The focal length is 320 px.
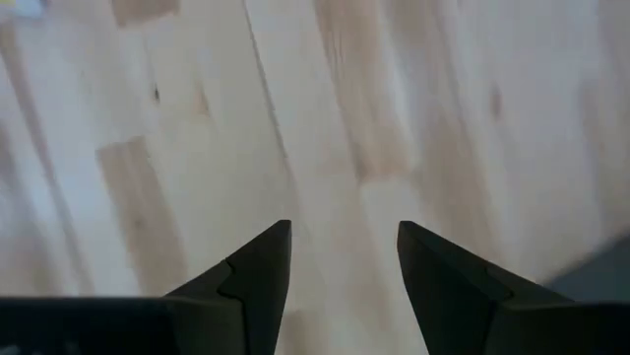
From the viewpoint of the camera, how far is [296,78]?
0.218 metres

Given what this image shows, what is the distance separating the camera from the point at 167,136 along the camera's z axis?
0.740ft

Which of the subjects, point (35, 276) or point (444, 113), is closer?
point (444, 113)

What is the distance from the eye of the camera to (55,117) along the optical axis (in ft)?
0.747

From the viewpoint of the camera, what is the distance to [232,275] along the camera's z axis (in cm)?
6.7

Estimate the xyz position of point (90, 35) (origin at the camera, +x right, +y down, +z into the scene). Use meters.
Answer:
(-0.157, -0.100, 0.222)

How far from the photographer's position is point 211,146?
22.5cm

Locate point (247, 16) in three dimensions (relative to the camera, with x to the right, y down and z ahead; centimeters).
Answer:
(-4.6, -11.0, 21.6)

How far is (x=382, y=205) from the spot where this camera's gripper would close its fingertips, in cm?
11.9

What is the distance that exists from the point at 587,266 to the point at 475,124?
0.123 metres

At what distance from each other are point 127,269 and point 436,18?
0.919 feet

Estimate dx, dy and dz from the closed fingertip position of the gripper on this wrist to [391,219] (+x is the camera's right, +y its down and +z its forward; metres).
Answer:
(0.043, 0.010, 0.114)

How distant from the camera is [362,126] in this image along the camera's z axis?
21.9 cm

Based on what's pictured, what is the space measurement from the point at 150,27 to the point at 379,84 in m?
0.162

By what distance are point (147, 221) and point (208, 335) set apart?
21.6 cm

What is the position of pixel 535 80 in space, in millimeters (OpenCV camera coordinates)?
(147, -65, 211)

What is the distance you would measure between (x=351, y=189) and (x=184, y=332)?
0.190m

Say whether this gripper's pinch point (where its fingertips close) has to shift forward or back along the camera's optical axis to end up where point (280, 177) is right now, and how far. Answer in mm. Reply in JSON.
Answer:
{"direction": "forward", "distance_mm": 115}

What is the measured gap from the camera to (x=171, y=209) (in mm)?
230

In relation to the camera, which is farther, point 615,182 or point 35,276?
point 35,276

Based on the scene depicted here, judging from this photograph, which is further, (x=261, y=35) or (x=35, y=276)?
(x=35, y=276)

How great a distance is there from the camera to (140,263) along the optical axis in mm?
235

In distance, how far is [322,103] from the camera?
219 millimetres

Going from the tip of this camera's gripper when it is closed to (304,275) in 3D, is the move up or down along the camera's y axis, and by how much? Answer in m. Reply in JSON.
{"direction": "down", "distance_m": 0.051}

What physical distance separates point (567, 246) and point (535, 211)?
3.3cm
